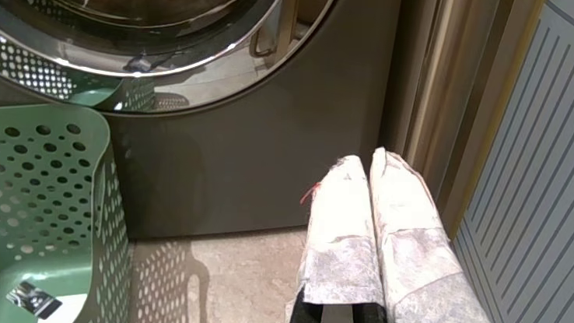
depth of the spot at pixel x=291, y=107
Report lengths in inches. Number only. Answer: 28.5
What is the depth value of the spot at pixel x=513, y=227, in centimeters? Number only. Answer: 31.1
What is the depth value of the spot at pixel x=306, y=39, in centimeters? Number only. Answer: 64.6
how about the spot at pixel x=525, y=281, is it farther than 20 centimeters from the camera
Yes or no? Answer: yes
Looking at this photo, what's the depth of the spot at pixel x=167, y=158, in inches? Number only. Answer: 30.3
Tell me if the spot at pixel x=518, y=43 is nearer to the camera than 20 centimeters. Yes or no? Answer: no
